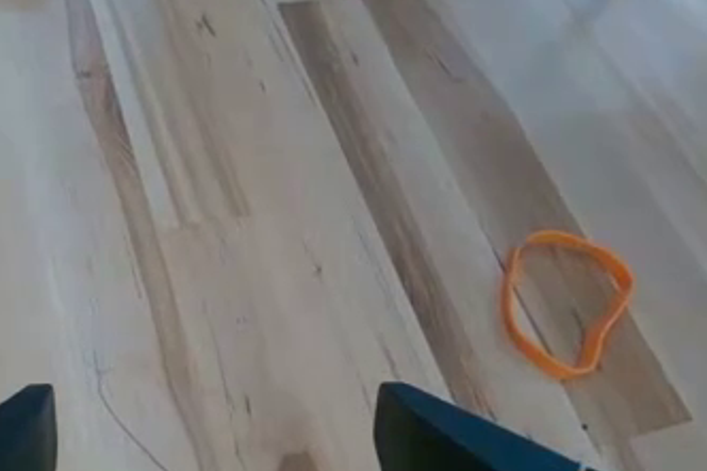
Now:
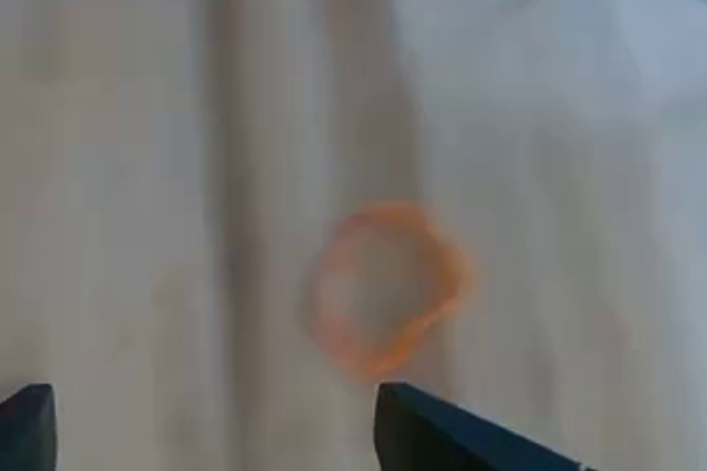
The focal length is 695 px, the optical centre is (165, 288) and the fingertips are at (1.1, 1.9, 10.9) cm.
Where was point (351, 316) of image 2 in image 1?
[546, 331]
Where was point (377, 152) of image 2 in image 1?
[512, 190]
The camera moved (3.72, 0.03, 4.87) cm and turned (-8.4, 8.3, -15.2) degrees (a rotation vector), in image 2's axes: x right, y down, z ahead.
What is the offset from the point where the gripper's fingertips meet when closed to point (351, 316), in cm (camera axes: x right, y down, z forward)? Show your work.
In image 1: (546, 331)
Lens distortion: small
Corrected for the turn = (546, 331) rotated by (8.4, -8.3, 15.2) degrees = (413, 309)
Shift in x = 413 - 351 = 62 px
Pixels from centre = 413 - 165 = 248 px
Depth = (focal length * move right - pixels from centre * move ahead) / shift = (695 * 3.72 - 248 * 4.87) / 62 = (2585.4 - 1207.76) / 62 = 1377.64 / 62 = 22.2 cm
Right of the camera = (x - centre x) * depth / focal length = (351 - 165) * 22.2 / 695 = 5.9 cm
Down from the camera = (y - centre y) * depth / focal length = (316 - 288) * 22.2 / 695 = 0.9 cm
Offset = (right, down, depth) - fingertips = (5.9, 0.9, 22.2) - (1.1, 1.9, 10.9) = (4.8, -1.0, 11.3) cm
Is that point where the fingertips would close? no
